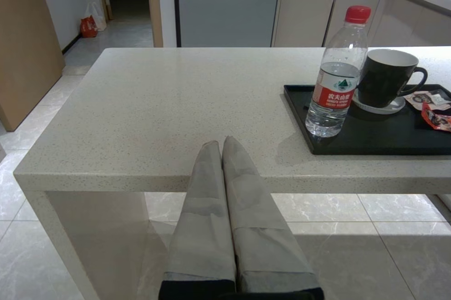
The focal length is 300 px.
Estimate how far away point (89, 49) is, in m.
3.61
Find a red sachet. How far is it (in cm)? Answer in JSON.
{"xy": [443, 123], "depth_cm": 56.9}
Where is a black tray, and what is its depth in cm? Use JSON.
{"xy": [396, 133], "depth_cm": 55.7}
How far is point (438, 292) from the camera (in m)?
1.22
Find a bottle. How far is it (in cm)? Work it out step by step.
Position in the image: (345, 51)
Edge pixels: (320, 65), (359, 76)
Size in pixels = √((359 − 320)² + (76 − 65)²) = 41 px
Real size ≈ 6.1 cm
Depth = focal length × real size ÷ size in pixels = 300 × 6.1 ÷ 41 = 44.6 cm
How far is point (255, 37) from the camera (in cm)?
203.6
